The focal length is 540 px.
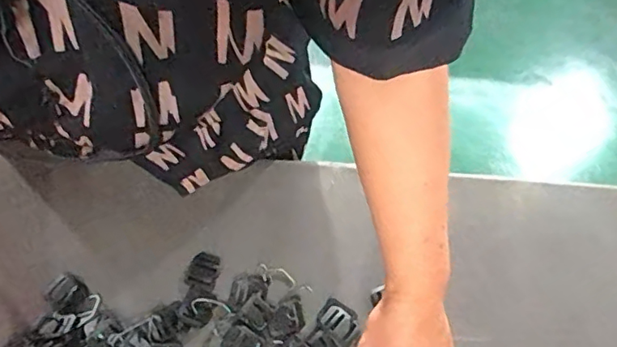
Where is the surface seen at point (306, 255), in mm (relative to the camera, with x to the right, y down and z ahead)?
(-2, 82, 540)

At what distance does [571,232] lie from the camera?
22.58 inches

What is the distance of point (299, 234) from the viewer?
1.813ft

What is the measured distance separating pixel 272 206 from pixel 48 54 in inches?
12.70

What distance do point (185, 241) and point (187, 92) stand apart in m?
0.260

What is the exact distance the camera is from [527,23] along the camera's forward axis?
1639 mm

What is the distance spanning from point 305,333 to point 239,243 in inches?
4.36

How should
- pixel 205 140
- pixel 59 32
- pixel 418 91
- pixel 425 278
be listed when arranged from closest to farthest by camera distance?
pixel 59 32 → pixel 418 91 → pixel 425 278 → pixel 205 140

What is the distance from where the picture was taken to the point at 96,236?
0.539m

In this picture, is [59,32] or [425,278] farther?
[425,278]

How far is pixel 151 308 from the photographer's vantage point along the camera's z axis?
506 mm

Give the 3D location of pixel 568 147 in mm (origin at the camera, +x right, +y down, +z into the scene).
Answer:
(757, -74, 1577)

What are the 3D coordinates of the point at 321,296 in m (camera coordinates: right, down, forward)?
(0.013, 0.117, 0.517)

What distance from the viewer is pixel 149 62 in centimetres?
27.8

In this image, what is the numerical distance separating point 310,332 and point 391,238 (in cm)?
14.2

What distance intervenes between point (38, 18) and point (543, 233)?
0.504m

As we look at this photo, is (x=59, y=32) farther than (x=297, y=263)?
No

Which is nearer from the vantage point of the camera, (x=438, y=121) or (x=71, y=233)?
(x=438, y=121)

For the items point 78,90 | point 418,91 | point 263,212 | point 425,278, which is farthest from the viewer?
point 263,212

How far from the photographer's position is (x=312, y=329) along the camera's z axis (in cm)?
49.9

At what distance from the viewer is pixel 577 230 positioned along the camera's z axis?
57.6cm

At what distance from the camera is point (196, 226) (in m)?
0.546

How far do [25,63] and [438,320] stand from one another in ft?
1.116
